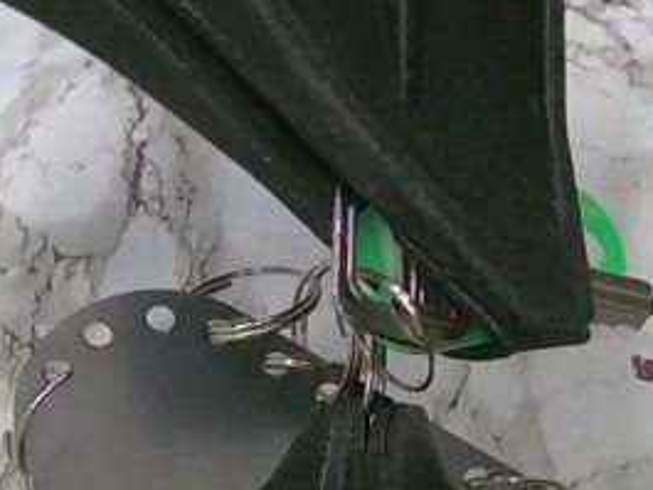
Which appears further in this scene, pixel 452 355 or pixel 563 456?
pixel 563 456

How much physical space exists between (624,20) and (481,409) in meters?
0.158

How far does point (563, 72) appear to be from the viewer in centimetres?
13.2

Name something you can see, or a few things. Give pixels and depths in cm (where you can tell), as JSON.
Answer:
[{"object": "green-tagged key", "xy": [602, 235]}, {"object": "flat silvery perforated metal plate", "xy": [126, 432], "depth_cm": 15.5}]

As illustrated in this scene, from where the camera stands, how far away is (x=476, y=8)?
5.28 inches

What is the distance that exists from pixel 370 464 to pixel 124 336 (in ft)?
0.162

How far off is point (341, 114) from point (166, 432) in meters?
0.064

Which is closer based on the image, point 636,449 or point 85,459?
point 85,459

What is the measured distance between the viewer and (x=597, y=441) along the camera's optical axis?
241mm

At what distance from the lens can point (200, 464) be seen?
6.06 inches

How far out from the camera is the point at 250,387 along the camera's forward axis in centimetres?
15.4

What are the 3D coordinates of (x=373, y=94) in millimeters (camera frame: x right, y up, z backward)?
(6, 18, -121)

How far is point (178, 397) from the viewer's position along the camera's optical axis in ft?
0.506

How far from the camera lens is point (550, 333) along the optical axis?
12.3 cm

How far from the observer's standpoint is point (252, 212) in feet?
1.015

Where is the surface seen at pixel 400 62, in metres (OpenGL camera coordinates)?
(0.010, 0.023, -0.125)

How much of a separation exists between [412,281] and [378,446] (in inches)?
0.99
